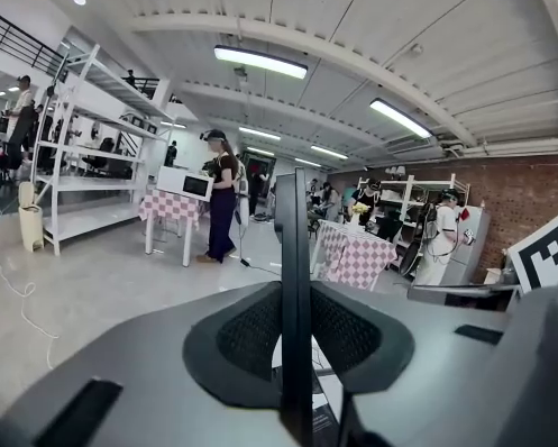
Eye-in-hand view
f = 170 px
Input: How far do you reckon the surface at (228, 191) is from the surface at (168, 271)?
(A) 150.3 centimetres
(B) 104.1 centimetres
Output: (B)
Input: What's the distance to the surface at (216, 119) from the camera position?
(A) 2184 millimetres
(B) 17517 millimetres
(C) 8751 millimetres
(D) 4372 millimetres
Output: (D)
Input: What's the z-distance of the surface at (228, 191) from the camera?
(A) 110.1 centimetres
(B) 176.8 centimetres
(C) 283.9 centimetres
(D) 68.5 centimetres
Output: (B)
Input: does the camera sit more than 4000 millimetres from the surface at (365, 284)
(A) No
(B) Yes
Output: (A)
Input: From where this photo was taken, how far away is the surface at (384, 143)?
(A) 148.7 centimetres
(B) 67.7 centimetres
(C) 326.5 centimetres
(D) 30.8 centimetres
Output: (C)
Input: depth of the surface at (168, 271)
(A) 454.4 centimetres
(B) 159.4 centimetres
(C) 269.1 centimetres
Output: (B)
